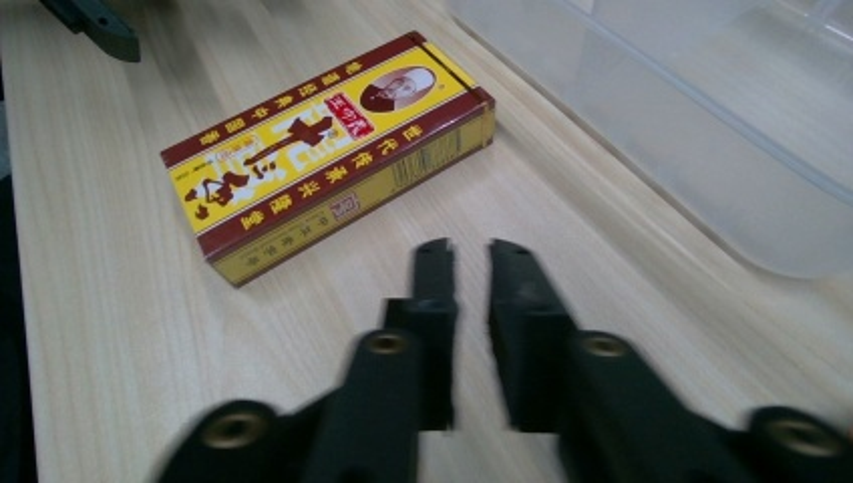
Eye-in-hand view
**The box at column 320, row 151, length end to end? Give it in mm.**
118 mm.

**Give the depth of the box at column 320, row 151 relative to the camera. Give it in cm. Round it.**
16 cm.

